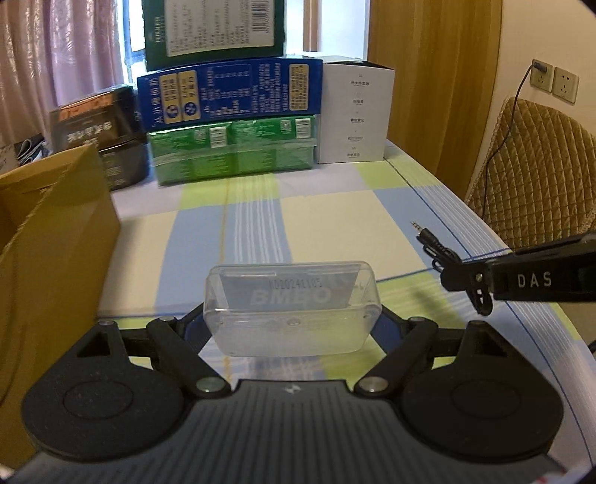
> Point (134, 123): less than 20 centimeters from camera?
No
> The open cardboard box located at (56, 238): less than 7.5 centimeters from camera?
No
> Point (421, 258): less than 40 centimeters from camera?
Yes
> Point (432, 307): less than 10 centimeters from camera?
No
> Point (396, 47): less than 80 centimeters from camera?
Yes
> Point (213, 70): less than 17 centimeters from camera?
No
